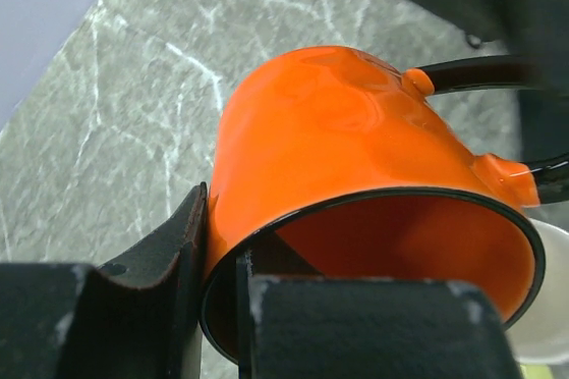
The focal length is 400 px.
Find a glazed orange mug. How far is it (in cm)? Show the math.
Pixel: (337, 159)
Opposite edges: (208, 198), (525, 217)
Apparent size = sqrt((525 - 208)^2 + (217 - 198)^2) = 318 px
Real size ≈ 7.7 cm
Distance = focal length * real size / apparent size = 400 * 7.7 / 318 = 9.7 cm
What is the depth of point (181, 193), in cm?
46.7
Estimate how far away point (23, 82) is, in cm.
61.0
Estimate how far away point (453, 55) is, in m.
0.372
